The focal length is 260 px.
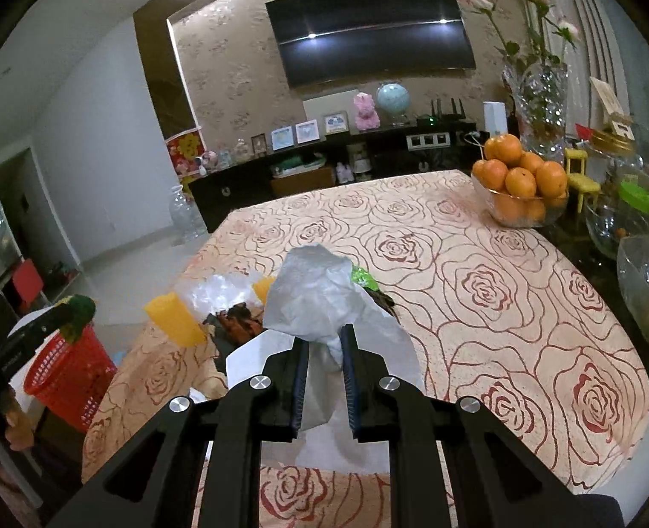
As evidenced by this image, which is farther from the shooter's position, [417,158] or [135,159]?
[135,159]

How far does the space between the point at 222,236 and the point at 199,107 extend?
1.603 metres

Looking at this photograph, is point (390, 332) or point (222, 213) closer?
point (390, 332)

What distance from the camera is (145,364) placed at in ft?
0.905

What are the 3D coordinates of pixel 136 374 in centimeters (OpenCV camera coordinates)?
(-25.2, 14.6, 26.2)

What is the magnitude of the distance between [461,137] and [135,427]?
1.598 meters

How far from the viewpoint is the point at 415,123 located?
1230 millimetres

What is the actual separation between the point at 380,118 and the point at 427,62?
0.567 metres

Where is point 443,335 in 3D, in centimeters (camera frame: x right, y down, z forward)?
(11.3, 6.7, 22.6)

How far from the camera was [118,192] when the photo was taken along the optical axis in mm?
1918

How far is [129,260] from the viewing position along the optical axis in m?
1.985

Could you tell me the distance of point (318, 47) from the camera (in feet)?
3.899

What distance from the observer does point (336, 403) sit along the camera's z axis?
0.115 meters

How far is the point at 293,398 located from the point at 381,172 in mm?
1347

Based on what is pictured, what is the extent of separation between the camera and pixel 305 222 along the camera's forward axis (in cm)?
52.1

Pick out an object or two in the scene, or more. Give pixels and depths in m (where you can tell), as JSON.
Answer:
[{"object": "crystal vase", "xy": [538, 105]}, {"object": "crumpled white paper", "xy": [315, 288], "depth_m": 0.128}]

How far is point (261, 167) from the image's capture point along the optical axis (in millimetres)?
1377

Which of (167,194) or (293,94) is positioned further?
(167,194)
